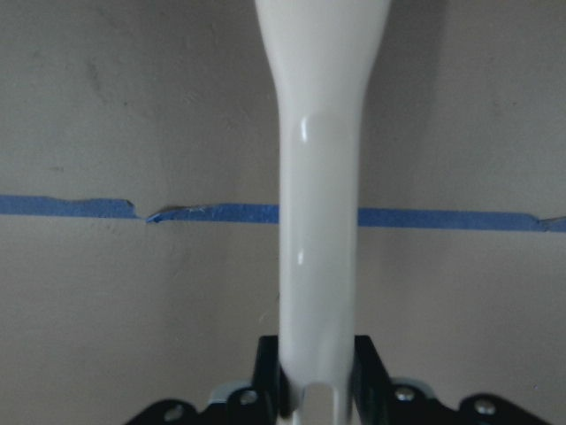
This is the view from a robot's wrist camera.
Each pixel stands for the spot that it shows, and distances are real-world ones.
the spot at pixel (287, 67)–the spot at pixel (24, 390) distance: 25.1 centimeters
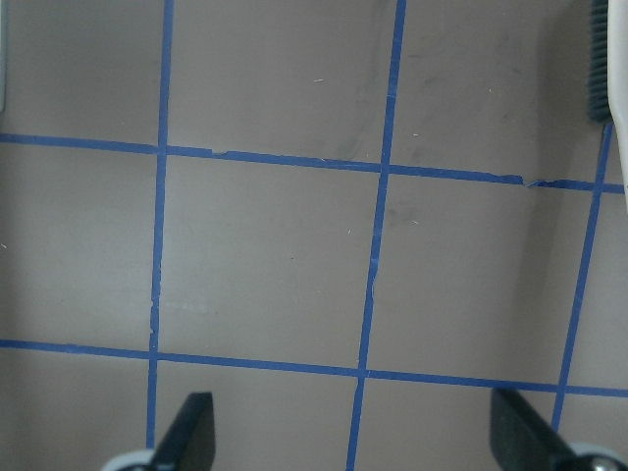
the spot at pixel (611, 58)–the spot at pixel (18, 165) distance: 62.2 centimeters
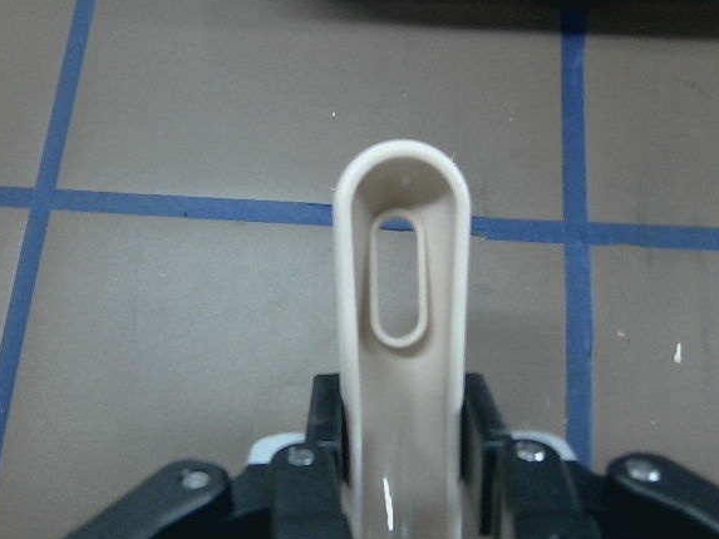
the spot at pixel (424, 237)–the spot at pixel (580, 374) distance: 11.6 centimeters
